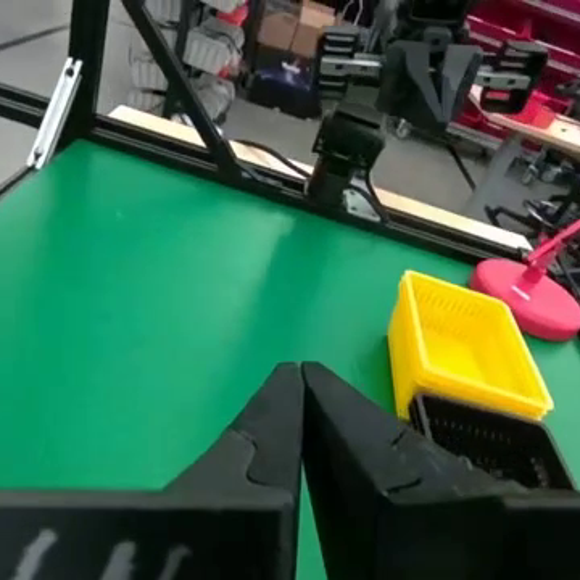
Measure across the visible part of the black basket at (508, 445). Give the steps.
Actual span ≈ 11.4 cm
Opposite edges: (411, 413), (565, 466)
Span in the image = √((565 − 411)² + (466 − 413)²) = 163 px
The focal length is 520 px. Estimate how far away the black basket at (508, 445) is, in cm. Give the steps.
Depth = focal length × actual span ÷ span in the image = 520 × 11.4 ÷ 163 = 36.4 cm
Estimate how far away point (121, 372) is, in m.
0.404
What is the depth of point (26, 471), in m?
0.319
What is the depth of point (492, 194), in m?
2.513
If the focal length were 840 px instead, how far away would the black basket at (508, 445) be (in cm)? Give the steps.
Depth = focal length × actual span ÷ span in the image = 840 × 11.4 ÷ 163 = 58.7 cm
